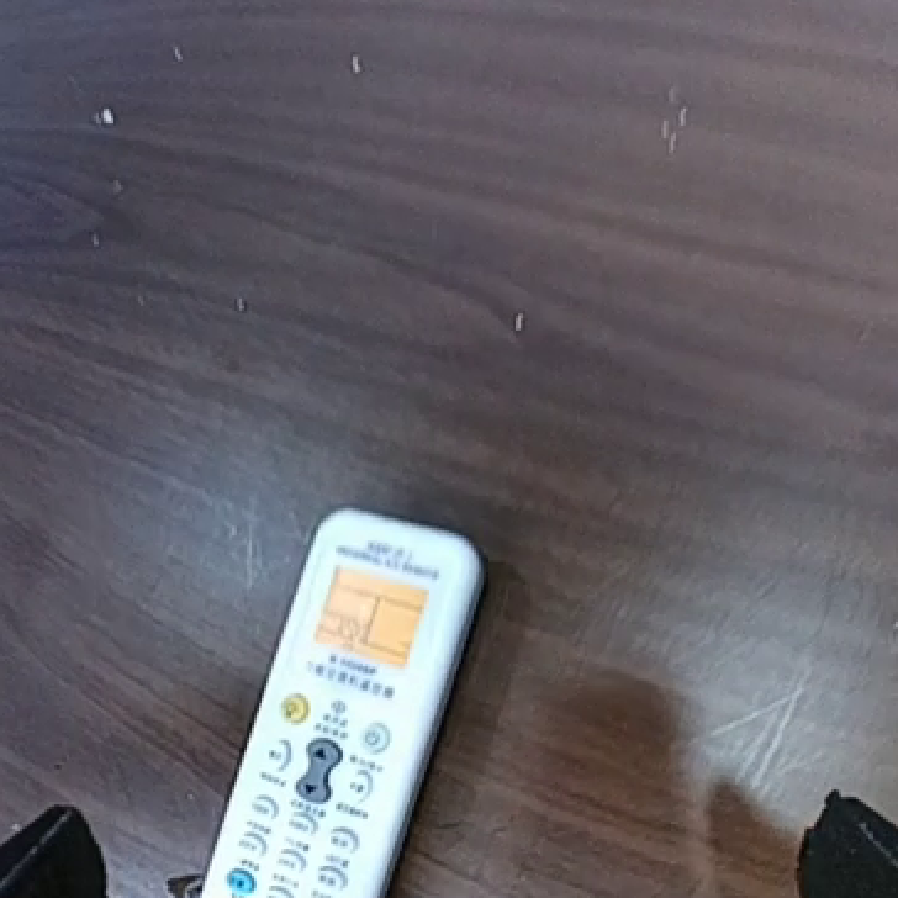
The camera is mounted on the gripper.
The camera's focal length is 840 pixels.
Operator: In a straight line, how far is the slim white rectangular remote control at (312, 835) from the fingertips?
Robot: approx. 131 mm
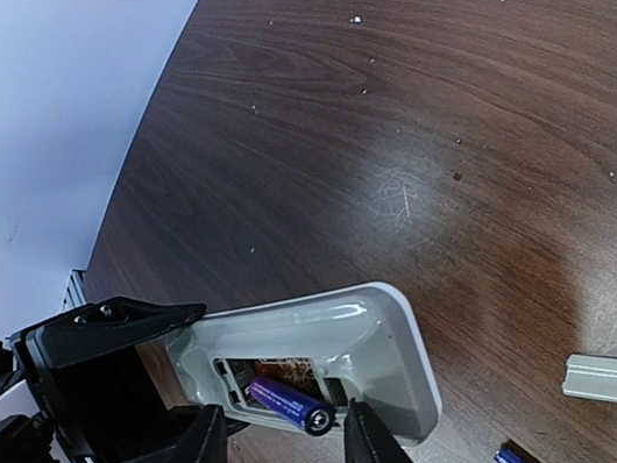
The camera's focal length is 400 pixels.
Operator: In a straight line, how far is the battery at (313, 415) from the fingertips?
Robot: approx. 12 mm
